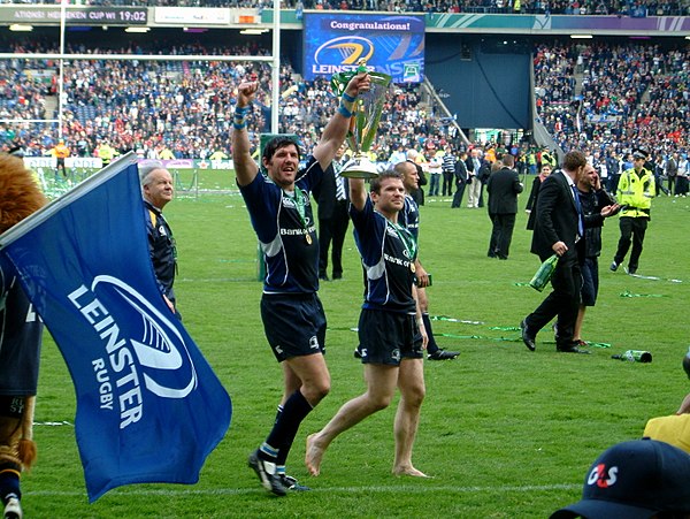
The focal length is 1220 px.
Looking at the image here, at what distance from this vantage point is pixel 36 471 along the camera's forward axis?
287 inches

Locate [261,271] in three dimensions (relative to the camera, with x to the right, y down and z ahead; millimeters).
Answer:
(-1198, 165, 17516)

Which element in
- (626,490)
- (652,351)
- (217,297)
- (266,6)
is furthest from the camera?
(266,6)

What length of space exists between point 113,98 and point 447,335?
46.4 meters

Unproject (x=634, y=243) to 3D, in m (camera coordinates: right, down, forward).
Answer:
(4.67, -0.26, 19.66)

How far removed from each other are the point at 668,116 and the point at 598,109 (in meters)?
3.56

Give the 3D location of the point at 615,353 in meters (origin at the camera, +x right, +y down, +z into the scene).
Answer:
(2.65, 0.92, 11.94)

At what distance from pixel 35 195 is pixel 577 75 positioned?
206 ft

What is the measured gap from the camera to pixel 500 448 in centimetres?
790

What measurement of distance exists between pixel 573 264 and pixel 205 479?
19.3 ft

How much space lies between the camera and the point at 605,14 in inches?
2586

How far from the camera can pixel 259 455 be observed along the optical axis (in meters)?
6.81

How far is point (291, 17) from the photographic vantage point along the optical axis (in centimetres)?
6150

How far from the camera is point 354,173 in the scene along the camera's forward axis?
679 cm

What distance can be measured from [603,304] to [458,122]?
50.2 m

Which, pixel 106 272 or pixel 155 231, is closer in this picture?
pixel 106 272

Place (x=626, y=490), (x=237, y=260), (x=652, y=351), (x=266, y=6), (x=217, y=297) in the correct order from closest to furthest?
1. (x=626, y=490)
2. (x=652, y=351)
3. (x=217, y=297)
4. (x=237, y=260)
5. (x=266, y=6)

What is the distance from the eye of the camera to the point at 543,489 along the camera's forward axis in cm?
680

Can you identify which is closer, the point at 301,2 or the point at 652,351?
the point at 652,351

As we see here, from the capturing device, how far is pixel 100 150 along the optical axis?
145ft

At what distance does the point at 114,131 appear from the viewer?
5334 cm

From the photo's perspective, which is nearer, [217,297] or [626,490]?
[626,490]

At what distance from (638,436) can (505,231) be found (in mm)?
13883
